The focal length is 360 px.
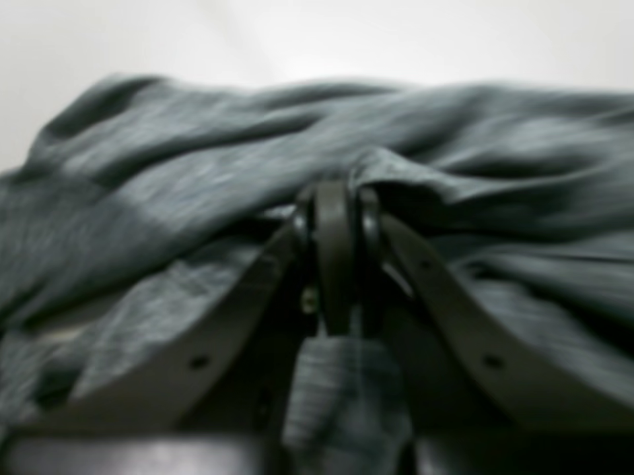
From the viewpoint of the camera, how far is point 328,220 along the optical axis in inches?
3.79

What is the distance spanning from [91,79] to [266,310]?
9.24 inches

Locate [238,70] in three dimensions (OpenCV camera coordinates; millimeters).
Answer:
(-43, -94, 207)

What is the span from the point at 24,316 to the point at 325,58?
19.4 centimetres

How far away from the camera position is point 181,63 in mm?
220

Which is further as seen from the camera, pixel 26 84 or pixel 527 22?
pixel 26 84

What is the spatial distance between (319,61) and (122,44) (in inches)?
5.22

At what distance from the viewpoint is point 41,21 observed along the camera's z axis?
0.267m

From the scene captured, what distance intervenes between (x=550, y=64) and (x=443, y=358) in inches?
6.63

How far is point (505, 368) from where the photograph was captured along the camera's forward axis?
53 millimetres

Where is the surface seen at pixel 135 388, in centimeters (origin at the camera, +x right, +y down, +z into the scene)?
(-2.6, 2.1, 5.4)

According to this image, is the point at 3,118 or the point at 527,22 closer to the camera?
the point at 527,22

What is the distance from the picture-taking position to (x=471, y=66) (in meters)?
0.172

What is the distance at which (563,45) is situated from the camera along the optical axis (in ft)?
0.532

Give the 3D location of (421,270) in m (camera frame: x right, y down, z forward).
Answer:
(0.024, 0.007, 0.080)

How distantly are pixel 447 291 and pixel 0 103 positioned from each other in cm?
30.5

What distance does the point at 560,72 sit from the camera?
159mm

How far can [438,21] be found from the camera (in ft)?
0.604

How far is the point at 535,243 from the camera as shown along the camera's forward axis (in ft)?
0.446

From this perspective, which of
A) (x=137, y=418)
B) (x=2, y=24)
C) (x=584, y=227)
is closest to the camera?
(x=137, y=418)

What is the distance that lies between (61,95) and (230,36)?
112 millimetres

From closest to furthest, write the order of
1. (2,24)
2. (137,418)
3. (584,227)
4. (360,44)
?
(137,418), (584,227), (360,44), (2,24)

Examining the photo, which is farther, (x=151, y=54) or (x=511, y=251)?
(x=151, y=54)
